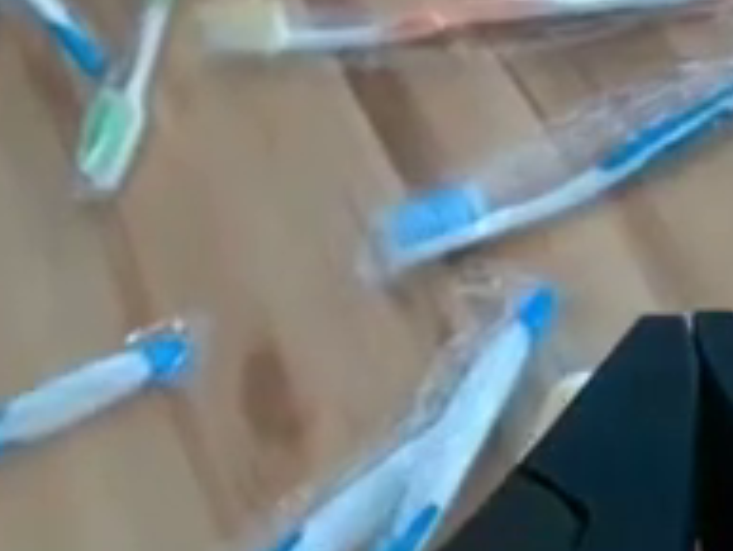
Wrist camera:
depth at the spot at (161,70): 43.0 centimeters
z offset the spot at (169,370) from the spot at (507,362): 6.3 centimeters
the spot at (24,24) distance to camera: 47.3 centimeters
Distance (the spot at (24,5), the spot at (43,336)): 11.7 centimeters
